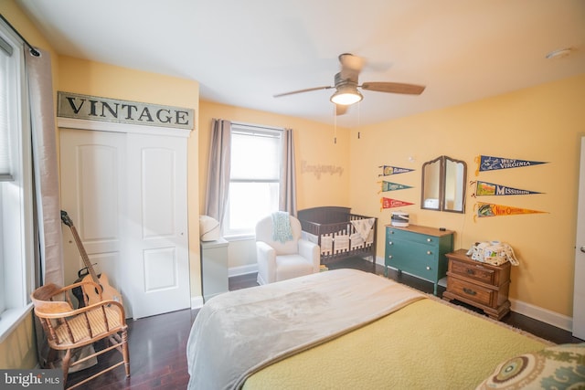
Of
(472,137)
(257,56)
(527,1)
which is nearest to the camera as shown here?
(527,1)

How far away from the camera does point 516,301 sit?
2.79 m

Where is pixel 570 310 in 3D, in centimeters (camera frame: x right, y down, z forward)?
(283, 117, 244)

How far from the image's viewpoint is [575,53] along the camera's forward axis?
1974 millimetres

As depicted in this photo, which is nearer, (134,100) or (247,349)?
(247,349)

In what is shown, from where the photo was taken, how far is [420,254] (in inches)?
131

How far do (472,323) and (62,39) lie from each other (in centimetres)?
362

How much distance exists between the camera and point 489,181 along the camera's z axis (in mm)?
3008

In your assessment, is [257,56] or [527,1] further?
[257,56]

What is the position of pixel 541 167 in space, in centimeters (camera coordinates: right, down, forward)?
(271, -30, 262)

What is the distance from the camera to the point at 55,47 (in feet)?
6.85

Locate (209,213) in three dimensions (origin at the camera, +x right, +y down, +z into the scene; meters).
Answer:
(-1.19, 0.26, 3.44)

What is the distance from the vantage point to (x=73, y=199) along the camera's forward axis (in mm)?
2303

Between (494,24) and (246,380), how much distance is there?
2596mm

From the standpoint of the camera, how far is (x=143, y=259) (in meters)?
2.54

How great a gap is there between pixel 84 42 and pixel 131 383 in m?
2.71

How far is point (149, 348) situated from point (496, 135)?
4372 millimetres

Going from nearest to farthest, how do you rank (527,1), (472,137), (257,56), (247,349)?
(247,349), (527,1), (257,56), (472,137)

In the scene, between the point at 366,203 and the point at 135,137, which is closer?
the point at 135,137

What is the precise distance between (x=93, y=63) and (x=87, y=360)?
8.50 feet

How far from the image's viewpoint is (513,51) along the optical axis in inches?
77.2

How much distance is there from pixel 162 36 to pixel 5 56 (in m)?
0.95

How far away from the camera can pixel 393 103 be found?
3275mm
